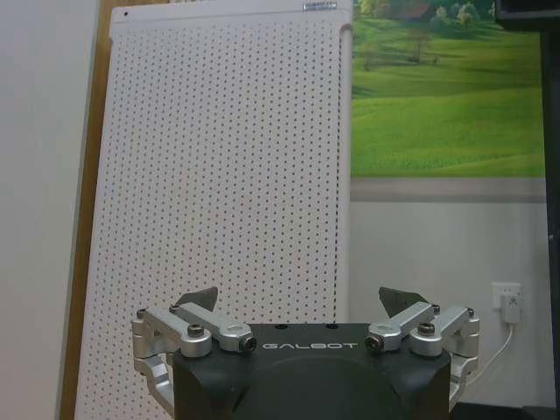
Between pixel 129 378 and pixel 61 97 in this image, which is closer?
pixel 129 378

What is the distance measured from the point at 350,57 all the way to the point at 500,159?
72.5 centimetres

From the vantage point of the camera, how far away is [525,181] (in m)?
1.107

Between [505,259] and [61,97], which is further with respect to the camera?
[505,259]

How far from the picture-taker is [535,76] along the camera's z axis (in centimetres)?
113.6

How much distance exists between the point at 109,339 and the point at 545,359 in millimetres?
1224

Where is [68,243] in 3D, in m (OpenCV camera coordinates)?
(-0.479, 0.061, 0.768)

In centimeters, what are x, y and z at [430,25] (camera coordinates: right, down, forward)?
(52.6, -67.7, 120.4)

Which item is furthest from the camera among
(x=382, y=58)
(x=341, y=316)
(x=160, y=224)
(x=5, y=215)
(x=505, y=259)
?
(x=382, y=58)

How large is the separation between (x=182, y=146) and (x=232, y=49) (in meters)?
0.235

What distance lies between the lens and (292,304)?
2.158ft

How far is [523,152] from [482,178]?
0.514 feet

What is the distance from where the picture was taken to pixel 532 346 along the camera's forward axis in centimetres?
105.5

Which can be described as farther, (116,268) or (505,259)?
(505,259)

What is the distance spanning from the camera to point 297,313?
0.655 m

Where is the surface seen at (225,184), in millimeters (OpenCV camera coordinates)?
(-115, -66, 703)

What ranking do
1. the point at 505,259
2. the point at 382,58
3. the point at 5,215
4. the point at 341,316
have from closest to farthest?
the point at 341,316
the point at 5,215
the point at 505,259
the point at 382,58

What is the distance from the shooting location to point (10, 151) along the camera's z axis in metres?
0.817

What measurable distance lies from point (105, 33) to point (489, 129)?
118.6cm

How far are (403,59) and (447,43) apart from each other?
156mm

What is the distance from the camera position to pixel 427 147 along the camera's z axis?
3.819ft

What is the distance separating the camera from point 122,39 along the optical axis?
77.6 cm

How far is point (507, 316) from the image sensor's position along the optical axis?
104.6cm
